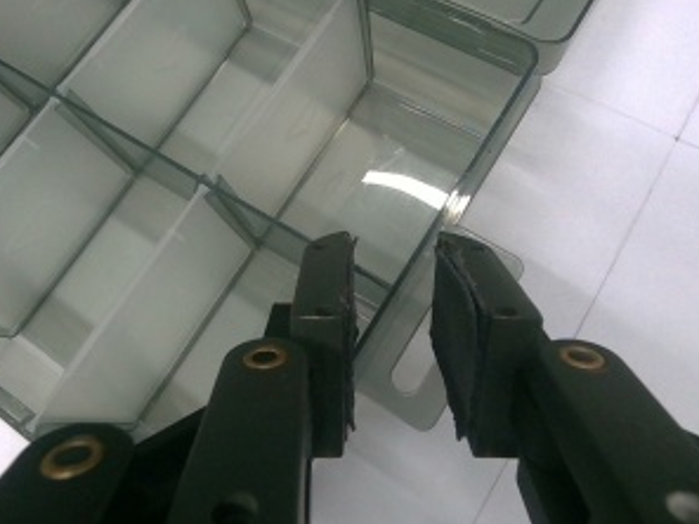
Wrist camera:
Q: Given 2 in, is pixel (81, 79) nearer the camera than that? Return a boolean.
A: false
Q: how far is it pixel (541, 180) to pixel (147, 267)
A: 4.3 in
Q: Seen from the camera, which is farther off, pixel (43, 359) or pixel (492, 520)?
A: pixel (43, 359)
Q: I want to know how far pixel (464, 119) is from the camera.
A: 6.1 in
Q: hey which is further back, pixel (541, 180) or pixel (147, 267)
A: pixel (541, 180)
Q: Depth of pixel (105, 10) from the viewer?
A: 7.1 in
